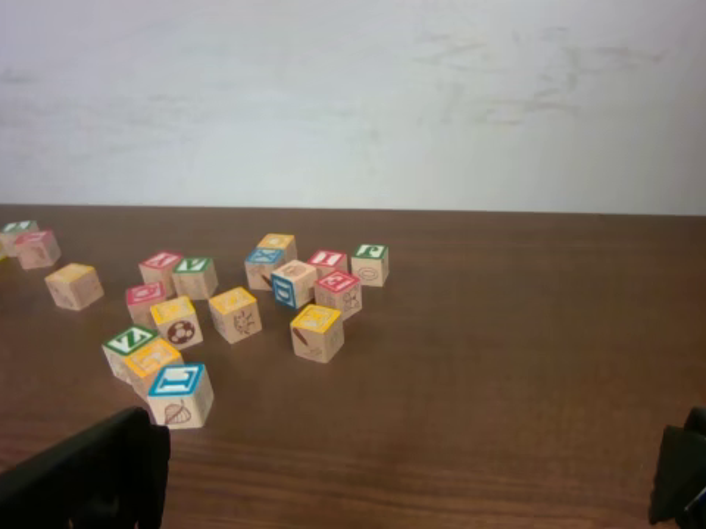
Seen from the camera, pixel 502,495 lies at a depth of 26.3 centimeters.
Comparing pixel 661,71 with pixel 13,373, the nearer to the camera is pixel 13,373.
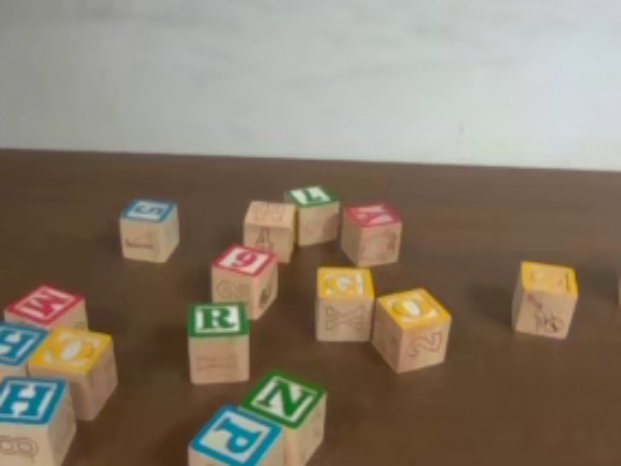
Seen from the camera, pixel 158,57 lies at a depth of 58.9 centimeters.
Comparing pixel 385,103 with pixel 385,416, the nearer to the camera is pixel 385,416.
